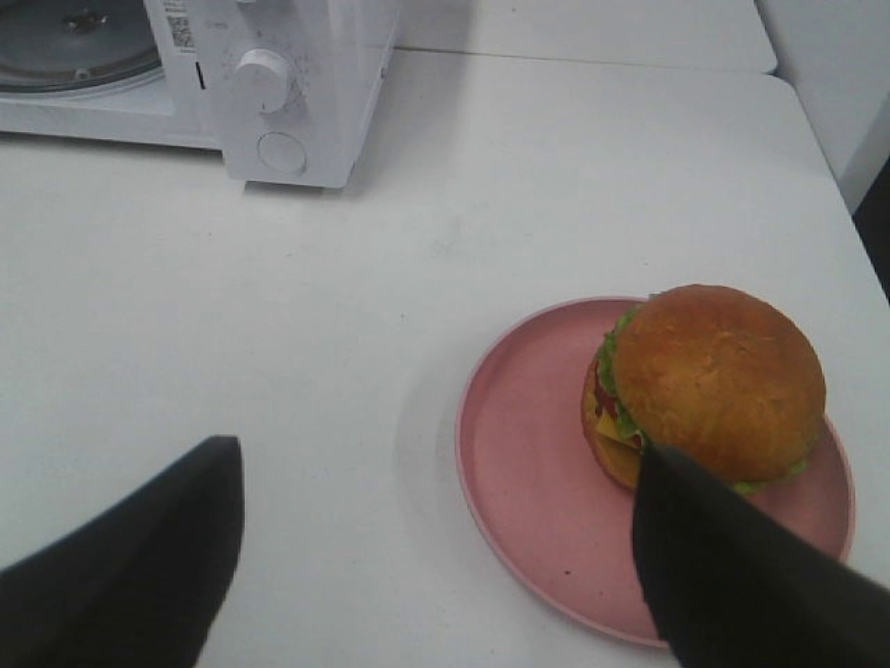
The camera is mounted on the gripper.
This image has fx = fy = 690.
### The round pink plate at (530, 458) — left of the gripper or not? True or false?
False

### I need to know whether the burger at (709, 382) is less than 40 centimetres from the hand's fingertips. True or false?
True

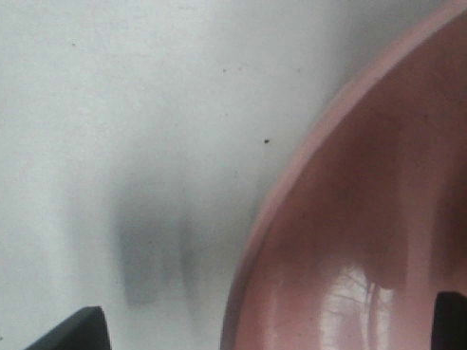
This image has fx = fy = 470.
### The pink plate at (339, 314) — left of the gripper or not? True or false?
False

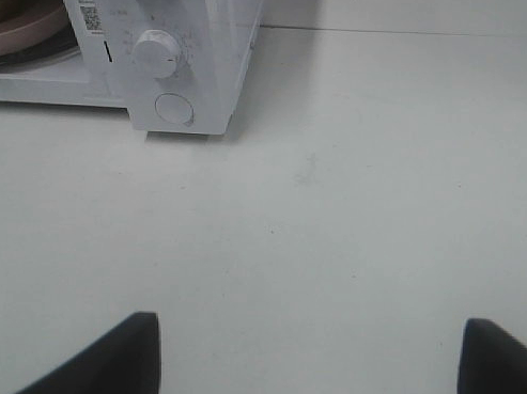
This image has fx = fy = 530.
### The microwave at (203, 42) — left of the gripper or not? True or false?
True

